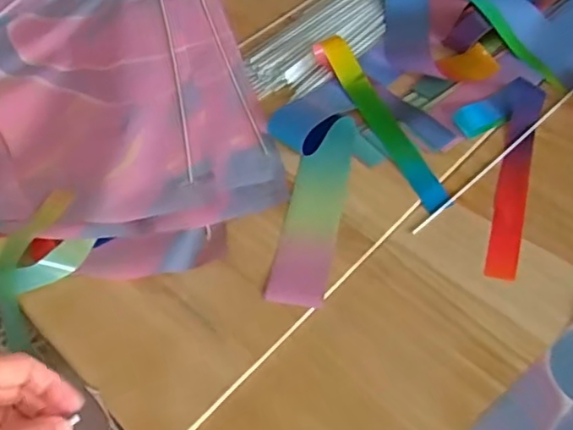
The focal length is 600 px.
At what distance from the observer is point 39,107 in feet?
1.724

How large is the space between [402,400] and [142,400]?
0.157 metres

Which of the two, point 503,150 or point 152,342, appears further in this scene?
point 503,150

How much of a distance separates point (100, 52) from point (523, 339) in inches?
16.67

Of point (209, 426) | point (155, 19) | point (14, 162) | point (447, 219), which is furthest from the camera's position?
point (155, 19)

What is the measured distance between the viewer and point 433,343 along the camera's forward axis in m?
0.384

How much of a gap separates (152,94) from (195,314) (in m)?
0.202

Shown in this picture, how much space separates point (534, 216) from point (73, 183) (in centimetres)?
34.2

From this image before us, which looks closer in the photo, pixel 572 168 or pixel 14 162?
pixel 572 168

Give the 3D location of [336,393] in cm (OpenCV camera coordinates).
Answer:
(3.1, 10.8, 36.9)

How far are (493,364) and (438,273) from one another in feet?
0.227

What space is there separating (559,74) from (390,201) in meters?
0.191

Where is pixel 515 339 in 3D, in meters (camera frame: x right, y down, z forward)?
(0.143, 0.078, 0.378)

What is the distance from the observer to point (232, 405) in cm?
36.9

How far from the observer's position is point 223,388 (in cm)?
37.3

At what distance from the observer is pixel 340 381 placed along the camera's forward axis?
37.3cm

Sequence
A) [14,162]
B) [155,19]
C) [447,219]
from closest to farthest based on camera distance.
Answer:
[447,219] → [14,162] → [155,19]

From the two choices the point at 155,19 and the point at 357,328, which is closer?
the point at 357,328

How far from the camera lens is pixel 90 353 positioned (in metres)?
0.392

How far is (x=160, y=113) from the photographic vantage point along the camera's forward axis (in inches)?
19.47

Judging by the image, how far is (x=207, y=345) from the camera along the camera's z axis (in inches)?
15.31

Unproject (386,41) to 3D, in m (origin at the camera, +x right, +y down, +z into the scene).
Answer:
(0.088, -0.152, 0.532)

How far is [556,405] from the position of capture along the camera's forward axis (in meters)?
0.353
